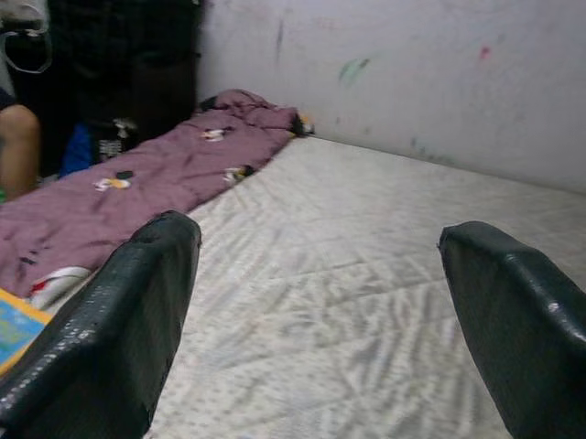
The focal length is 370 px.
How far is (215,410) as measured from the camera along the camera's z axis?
512 mm

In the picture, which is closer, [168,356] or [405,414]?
[168,356]

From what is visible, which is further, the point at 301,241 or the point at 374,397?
the point at 301,241

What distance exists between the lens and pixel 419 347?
0.637 metres

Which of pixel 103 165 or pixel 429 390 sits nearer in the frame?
pixel 429 390

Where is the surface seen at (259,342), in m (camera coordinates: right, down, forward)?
(-0.056, 0.213, 0.619)

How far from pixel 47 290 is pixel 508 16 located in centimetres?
140.7

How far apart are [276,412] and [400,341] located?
25.0cm

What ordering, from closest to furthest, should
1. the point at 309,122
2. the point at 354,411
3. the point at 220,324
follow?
1. the point at 354,411
2. the point at 220,324
3. the point at 309,122

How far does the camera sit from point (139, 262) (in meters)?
0.070

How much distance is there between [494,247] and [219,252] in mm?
772

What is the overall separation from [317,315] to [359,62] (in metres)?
1.036

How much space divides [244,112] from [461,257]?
59.63 inches

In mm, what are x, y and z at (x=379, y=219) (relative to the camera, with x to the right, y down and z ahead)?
(230, 16, 999)

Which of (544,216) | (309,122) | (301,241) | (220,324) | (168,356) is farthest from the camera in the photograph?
(309,122)

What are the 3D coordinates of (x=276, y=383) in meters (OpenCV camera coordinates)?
(-0.024, 0.253, 0.556)

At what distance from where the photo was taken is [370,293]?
2.450 feet

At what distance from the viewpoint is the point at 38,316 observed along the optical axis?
0.614 metres

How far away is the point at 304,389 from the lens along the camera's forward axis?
551mm

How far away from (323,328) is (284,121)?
3.198 ft

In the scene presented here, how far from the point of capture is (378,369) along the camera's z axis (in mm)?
591

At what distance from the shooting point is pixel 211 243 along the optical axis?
0.844 m

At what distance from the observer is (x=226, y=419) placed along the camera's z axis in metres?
0.502
